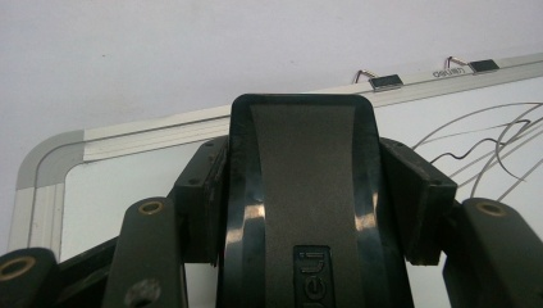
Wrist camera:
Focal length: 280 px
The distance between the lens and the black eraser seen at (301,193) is 7.7 centimetres.
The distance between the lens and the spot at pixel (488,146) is 15.2 centimetres.
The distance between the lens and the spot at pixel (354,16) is 20.8 centimetres.
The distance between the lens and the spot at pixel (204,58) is 17.5 centimetres.
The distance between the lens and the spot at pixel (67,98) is 15.2 centimetres.
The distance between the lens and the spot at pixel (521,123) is 16.3 centimetres.
